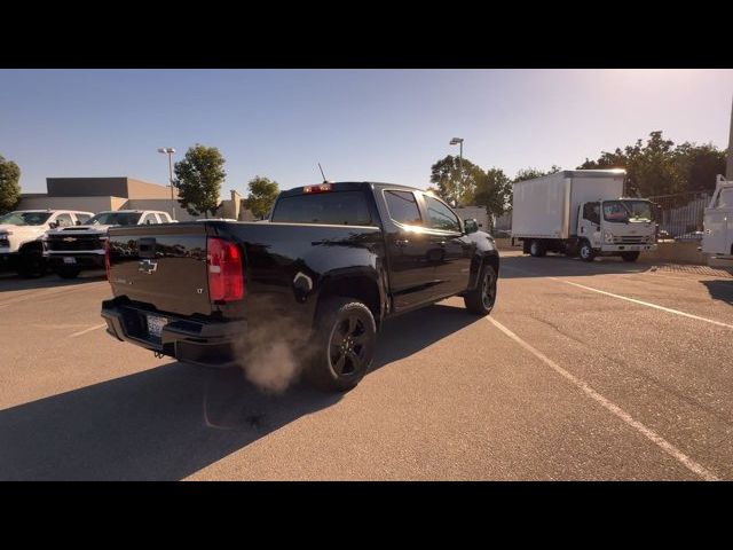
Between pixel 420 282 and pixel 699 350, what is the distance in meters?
3.44

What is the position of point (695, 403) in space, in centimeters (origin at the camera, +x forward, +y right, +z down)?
(335, 280, 110)

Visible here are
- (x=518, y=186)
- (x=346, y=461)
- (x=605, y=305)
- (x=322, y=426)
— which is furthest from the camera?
(x=518, y=186)

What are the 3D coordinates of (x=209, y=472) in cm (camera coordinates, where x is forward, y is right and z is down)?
(247, -99, 124)

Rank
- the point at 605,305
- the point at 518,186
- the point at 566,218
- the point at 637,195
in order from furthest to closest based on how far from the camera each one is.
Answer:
the point at 637,195, the point at 518,186, the point at 566,218, the point at 605,305

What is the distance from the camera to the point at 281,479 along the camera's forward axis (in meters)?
2.39

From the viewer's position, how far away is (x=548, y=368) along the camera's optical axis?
166 inches

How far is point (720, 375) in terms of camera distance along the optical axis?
3953 mm

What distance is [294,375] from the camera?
400cm

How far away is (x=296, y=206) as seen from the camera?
16.3 ft

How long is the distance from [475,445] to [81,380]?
3939mm

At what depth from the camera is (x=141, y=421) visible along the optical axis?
3.19 metres

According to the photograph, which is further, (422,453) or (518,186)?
(518,186)

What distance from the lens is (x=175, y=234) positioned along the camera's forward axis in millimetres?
3051

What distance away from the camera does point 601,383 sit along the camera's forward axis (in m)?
3.82

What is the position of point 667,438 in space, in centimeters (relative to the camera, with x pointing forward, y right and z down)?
(281, 215, 117)

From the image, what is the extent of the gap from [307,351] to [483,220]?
29538 millimetres

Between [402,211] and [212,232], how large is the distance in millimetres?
2565

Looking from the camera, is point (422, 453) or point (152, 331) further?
point (152, 331)

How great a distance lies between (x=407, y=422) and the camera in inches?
122

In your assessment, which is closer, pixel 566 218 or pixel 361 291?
pixel 361 291

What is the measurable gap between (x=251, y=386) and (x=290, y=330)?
40.8 inches

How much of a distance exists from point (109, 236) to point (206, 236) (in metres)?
1.66
